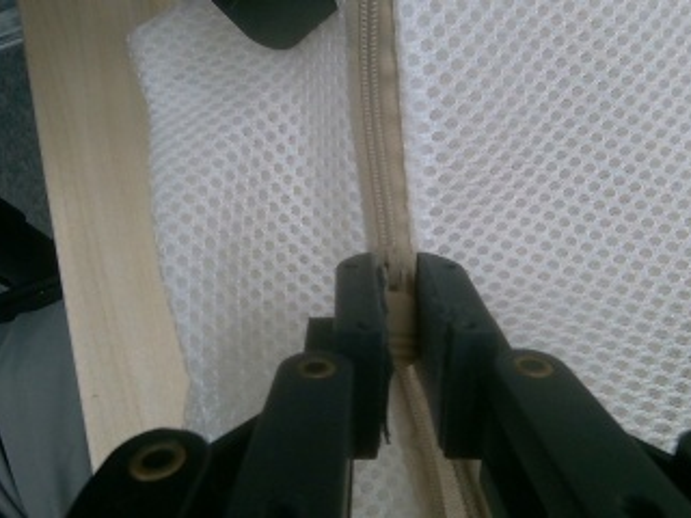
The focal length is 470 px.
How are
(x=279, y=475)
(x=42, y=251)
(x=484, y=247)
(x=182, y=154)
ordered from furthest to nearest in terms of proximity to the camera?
1. (x=42, y=251)
2. (x=182, y=154)
3. (x=484, y=247)
4. (x=279, y=475)

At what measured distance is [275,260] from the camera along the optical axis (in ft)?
0.434

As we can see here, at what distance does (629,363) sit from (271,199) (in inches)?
4.21

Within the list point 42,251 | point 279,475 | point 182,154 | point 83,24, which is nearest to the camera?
point 279,475

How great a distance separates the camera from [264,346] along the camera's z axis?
126 millimetres

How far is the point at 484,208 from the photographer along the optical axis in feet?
0.429

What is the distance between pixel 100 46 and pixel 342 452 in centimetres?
18.0

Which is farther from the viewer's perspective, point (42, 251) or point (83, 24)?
point (42, 251)

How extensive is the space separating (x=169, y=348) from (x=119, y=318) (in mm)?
19

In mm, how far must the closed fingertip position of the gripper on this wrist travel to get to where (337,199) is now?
26

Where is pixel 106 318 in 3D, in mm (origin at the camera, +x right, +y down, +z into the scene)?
(-74, 18, 145)

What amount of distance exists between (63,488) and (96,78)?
167 millimetres

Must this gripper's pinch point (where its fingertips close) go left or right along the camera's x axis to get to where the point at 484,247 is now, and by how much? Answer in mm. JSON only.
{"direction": "right", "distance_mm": 26}

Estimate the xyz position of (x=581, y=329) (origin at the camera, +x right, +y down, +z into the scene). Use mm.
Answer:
(63, 19, 124)

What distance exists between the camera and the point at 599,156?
13.5 cm

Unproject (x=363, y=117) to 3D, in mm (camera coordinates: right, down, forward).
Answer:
(4, -34, 113)

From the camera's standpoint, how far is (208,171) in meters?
0.139

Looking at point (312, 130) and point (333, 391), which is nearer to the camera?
point (333, 391)

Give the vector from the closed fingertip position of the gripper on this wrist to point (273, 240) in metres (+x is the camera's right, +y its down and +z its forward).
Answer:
(-0.031, -0.012, 0.021)

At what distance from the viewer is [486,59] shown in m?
0.135

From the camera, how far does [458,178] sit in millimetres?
130

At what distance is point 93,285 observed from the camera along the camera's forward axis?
0.148 meters

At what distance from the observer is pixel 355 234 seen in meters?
0.111

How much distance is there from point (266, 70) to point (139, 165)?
54 mm

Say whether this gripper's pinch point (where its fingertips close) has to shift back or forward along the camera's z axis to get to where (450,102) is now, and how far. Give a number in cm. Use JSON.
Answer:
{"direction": "forward", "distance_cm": 2.0}

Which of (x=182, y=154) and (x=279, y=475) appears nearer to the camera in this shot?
(x=279, y=475)

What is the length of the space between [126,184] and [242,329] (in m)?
0.068
